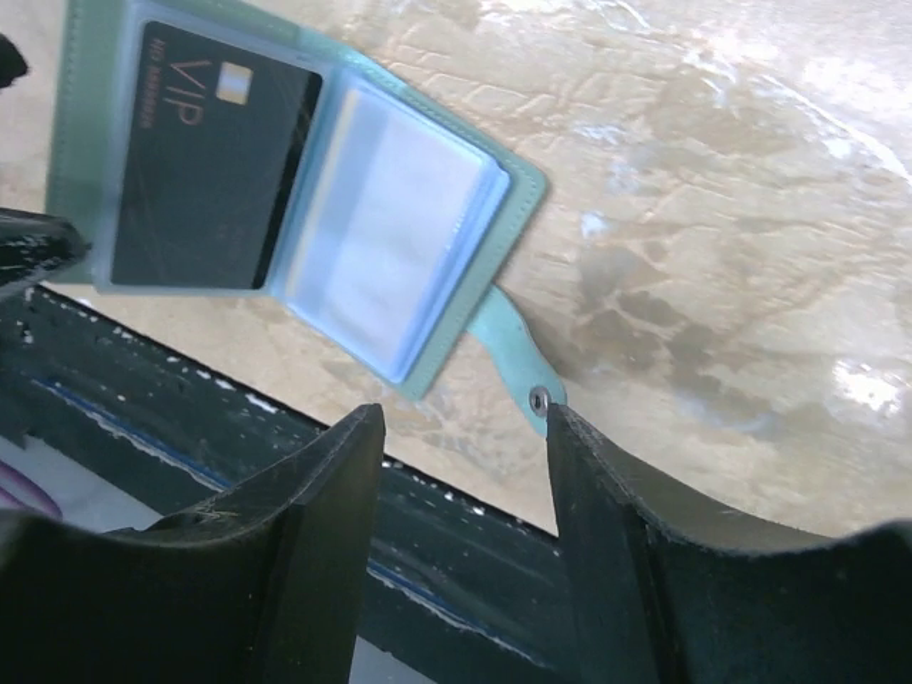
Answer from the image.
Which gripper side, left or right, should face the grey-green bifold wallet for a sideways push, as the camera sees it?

left

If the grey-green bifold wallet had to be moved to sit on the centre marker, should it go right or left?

right

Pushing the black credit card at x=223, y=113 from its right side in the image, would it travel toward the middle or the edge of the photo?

the edge

